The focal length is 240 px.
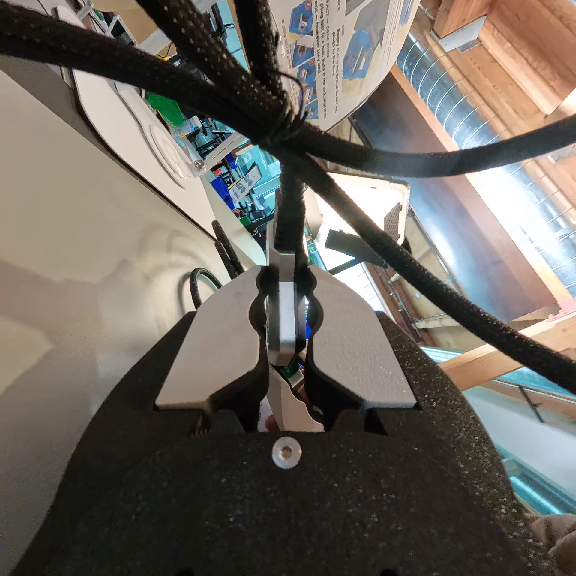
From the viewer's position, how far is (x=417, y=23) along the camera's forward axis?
5.949ft

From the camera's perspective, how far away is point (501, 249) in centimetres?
198.3

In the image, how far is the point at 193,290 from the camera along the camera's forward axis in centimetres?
20.2

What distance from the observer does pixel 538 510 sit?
2.509 metres

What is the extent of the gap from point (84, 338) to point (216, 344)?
70mm

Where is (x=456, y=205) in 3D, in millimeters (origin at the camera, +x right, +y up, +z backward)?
(1475, 717, -2112)

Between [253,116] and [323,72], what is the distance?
37.4 cm

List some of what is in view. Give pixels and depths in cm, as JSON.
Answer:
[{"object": "flat grey metal hub", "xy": [285, 311], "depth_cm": 11.7}]

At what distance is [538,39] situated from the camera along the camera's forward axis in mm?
1724

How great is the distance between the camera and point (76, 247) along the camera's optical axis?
121mm

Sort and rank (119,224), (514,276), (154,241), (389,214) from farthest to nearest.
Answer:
1. (514,276)
2. (389,214)
3. (154,241)
4. (119,224)

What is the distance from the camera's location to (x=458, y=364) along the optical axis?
1.691 meters

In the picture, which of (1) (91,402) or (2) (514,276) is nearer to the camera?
(1) (91,402)

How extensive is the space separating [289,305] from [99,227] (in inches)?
4.84

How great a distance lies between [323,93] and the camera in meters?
0.366

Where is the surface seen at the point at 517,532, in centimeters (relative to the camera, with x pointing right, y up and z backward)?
(4.1, -4.3, -4.3)

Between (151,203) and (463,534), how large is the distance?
0.861 ft

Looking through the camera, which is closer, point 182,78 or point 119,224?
point 182,78
